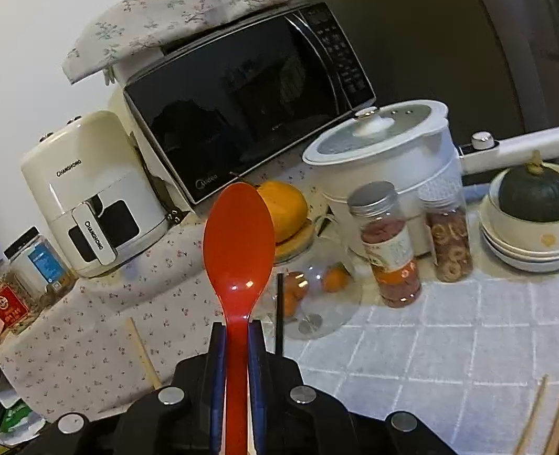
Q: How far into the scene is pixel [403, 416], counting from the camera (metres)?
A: 0.06
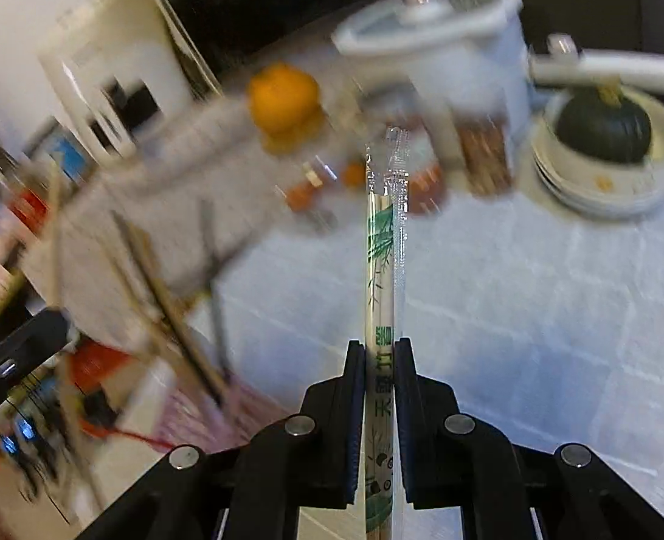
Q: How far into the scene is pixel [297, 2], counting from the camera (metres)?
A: 0.46
